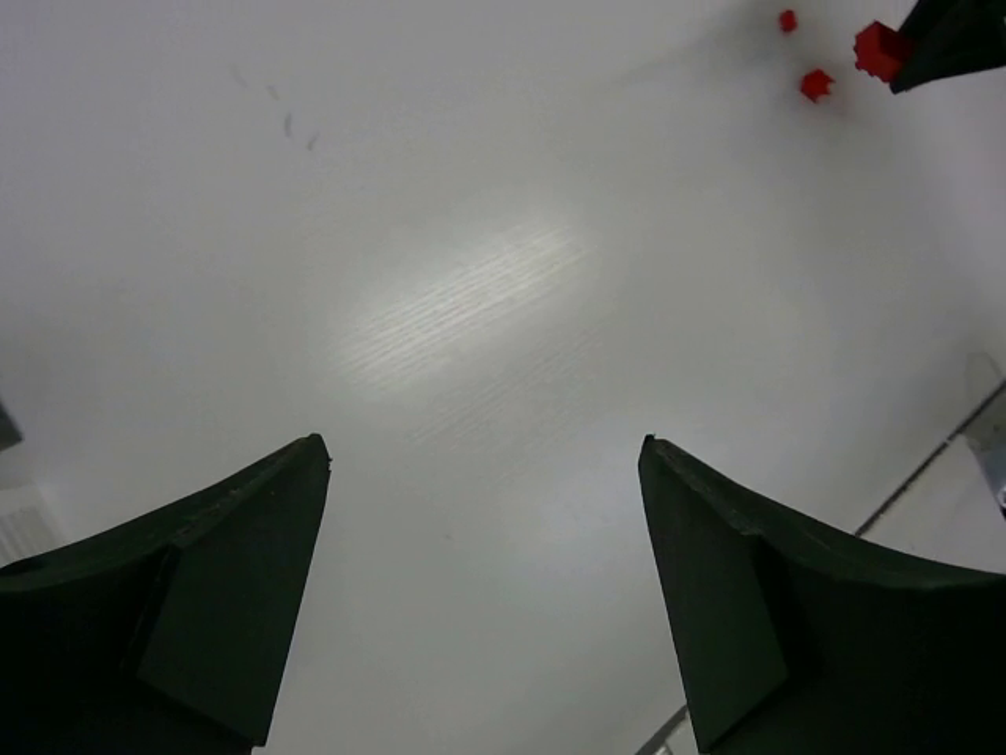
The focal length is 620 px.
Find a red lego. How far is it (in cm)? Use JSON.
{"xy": [882, 47], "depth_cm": 49.8}
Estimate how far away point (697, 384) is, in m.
0.473
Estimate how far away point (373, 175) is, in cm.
39.2
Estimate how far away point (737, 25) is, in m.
0.520
